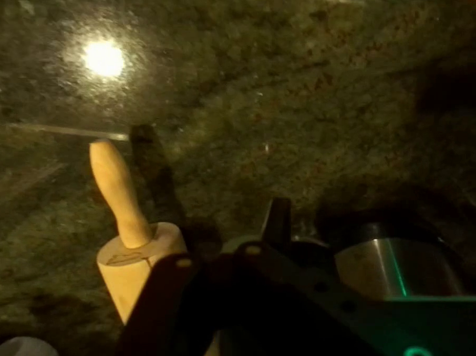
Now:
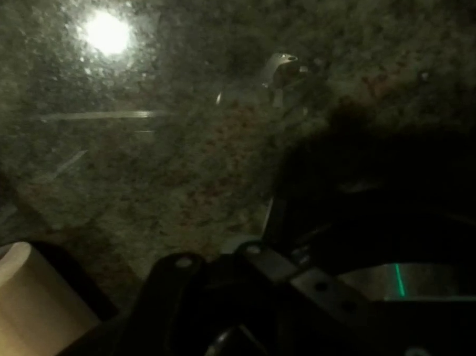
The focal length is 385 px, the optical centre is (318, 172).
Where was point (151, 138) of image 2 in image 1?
[266, 171]
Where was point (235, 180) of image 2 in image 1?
[305, 201]
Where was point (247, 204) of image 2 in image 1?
[307, 215]
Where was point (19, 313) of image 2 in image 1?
hidden
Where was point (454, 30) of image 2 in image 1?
[432, 141]
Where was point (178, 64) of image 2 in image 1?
[294, 136]
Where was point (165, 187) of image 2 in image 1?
[263, 200]
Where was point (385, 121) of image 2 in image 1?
[392, 179]
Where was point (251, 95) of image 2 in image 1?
[327, 157]
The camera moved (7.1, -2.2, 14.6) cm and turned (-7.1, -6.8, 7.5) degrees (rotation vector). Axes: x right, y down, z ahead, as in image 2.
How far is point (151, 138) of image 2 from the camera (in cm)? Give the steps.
Same point in image 1: (266, 171)
Lens distortion: small
With the camera's turn undone = (266, 171) rotated by (7.1, 6.8, -7.5) degrees = (309, 127)
Parallax in x = 309 − 151 = 158 px
Pixels from centre = 309 − 318 = -9 px
Depth = (focal length × move right − pixels from centre × move ahead) / parallax = (385 × 7.1 − (-9) × 14.6) / 158 = (2733.5 − (-131.4)) / 158 = 2864.9 / 158 = 18.1 cm
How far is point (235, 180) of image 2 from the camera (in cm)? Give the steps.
Same point in image 1: (305, 201)
Lens distortion: small
With the camera's turn undone = (305, 201) rotated by (7.1, 6.8, -7.5) degrees = (351, 152)
Parallax in x = 351 − 235 = 116 px
Pixels from centre = 351 − 318 = 33 px
Depth = (focal length × move right − pixels from centre × move ahead) / parallax = (385 × 7.1 − 33 × 14.6) / 116 = (2733.5 − 481.8) / 116 = 2251.7 / 116 = 19.4 cm
